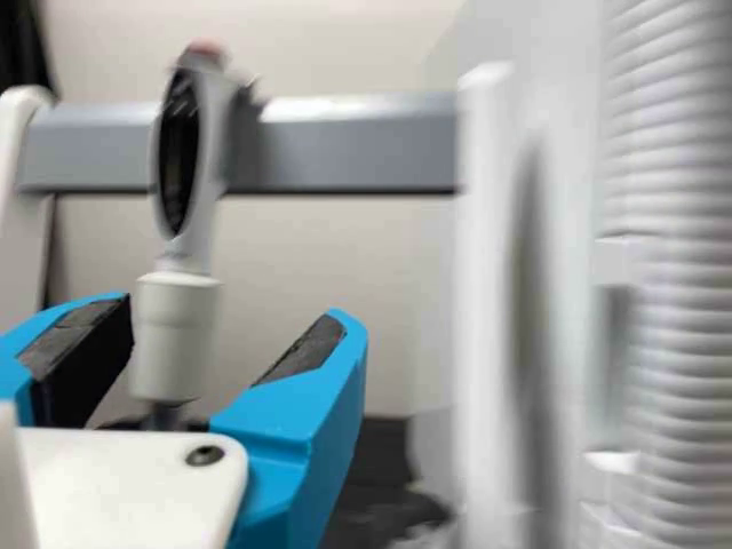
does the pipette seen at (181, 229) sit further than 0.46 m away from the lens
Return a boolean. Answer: false
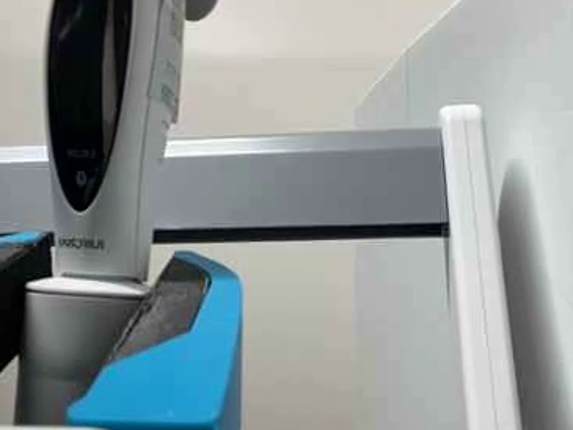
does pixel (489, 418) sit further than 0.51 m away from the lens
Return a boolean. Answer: false
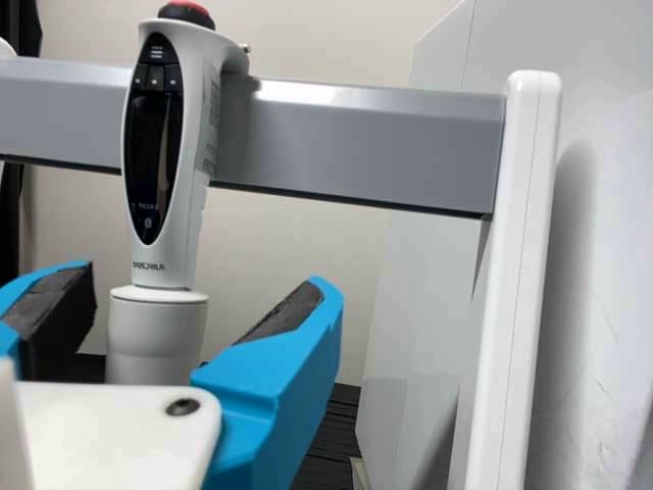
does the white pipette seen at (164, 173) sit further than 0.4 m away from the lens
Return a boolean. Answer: false
